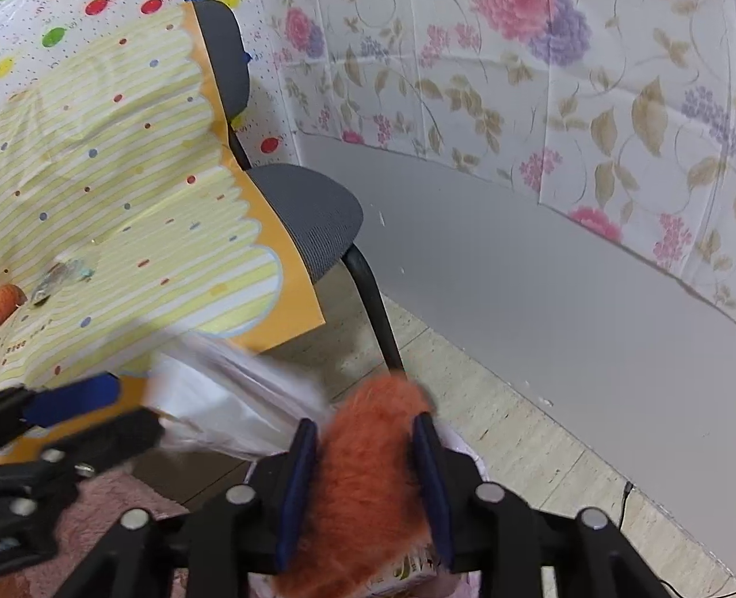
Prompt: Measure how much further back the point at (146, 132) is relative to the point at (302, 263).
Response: My estimate is 6.0 in.

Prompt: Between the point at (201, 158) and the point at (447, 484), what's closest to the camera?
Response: It's the point at (447, 484).

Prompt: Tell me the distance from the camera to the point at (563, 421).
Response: Close to 22.8 in.

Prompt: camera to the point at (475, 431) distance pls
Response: The depth is 24.4 in.

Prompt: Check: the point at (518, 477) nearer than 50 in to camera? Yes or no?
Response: yes

